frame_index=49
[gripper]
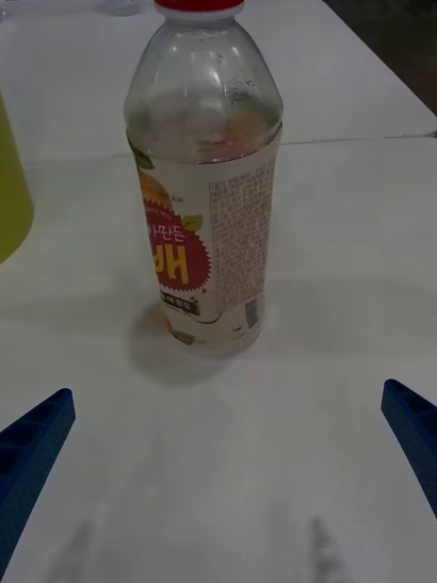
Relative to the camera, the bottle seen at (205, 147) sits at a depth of 0.156 meters.
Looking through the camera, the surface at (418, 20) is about 3.107 meters away.
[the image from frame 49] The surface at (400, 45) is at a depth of 2.728 meters.
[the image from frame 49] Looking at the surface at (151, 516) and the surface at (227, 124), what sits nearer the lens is the surface at (227, 124).
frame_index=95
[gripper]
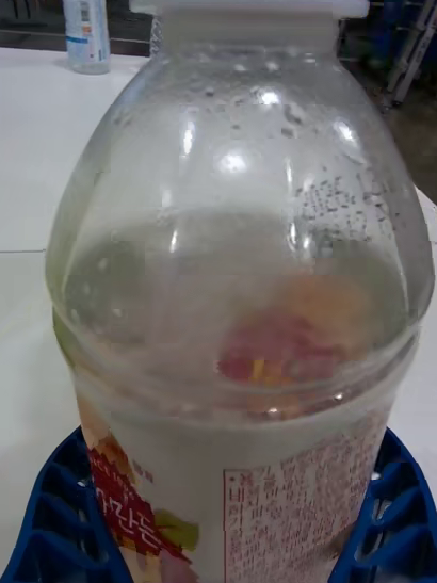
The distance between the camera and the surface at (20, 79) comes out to 0.575 meters.
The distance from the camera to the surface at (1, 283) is 0.274 meters.
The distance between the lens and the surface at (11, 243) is 0.305 meters.
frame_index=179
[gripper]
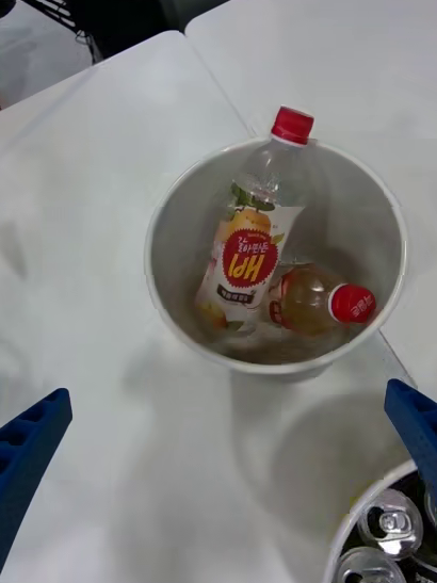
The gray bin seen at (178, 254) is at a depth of 0.412 meters.
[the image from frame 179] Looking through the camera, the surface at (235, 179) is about 0.371 meters away.
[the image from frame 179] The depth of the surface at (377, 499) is 0.366 meters.
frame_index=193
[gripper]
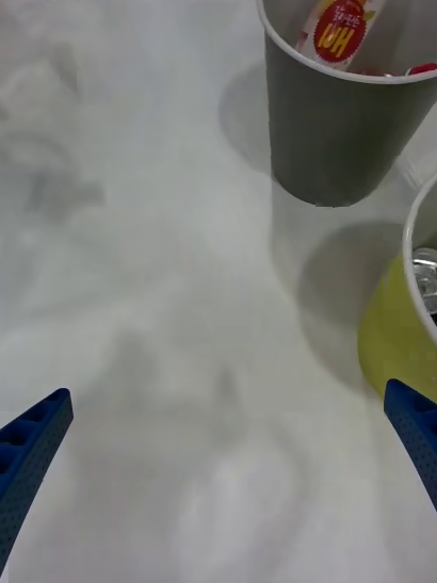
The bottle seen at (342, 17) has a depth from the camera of 0.391 meters.
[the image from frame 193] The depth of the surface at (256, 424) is 0.443 meters.
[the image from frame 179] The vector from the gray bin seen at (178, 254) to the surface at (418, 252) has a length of 0.325 meters.
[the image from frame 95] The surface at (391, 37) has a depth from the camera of 3.550 meters.
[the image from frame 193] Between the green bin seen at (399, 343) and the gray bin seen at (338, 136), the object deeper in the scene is the gray bin.
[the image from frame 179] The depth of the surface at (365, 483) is 0.453 meters.
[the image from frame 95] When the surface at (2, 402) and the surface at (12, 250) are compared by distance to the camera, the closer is the surface at (2, 402).
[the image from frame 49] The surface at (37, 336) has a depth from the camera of 0.274 meters.
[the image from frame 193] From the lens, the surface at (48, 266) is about 0.503 meters away.
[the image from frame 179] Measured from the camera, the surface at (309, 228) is 0.444 meters away.
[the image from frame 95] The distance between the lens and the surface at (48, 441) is 0.199 meters.
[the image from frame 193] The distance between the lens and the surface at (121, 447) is 0.431 meters.
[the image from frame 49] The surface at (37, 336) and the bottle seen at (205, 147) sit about 0.182 meters from each other.
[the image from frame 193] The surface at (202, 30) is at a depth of 0.678 meters.
